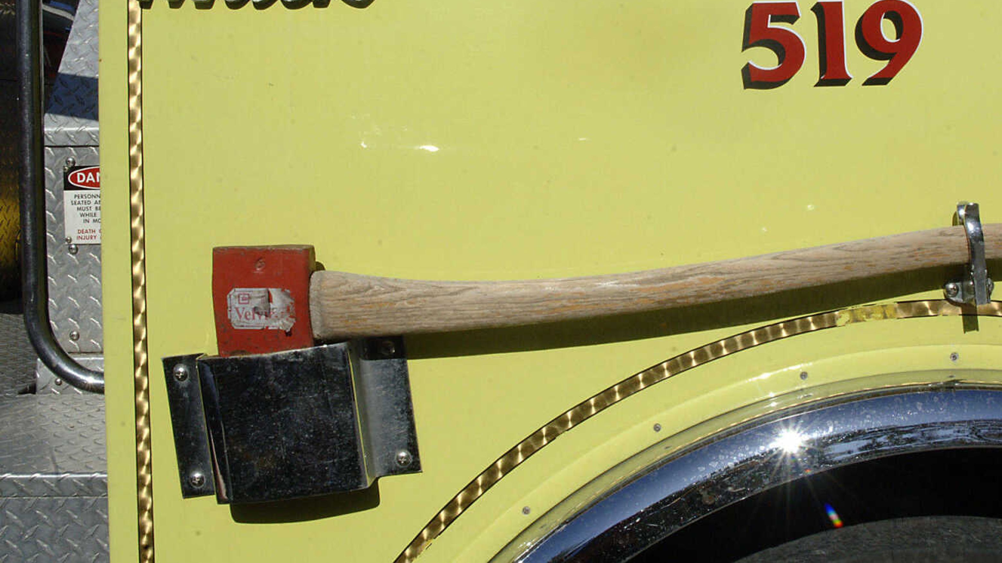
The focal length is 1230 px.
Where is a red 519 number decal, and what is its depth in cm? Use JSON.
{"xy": [830, 41], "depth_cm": 119.7}
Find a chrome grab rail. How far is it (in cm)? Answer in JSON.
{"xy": [36, 136], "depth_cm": 125.3}
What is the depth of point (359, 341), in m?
1.172
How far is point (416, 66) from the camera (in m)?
1.178
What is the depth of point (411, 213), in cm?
118.5
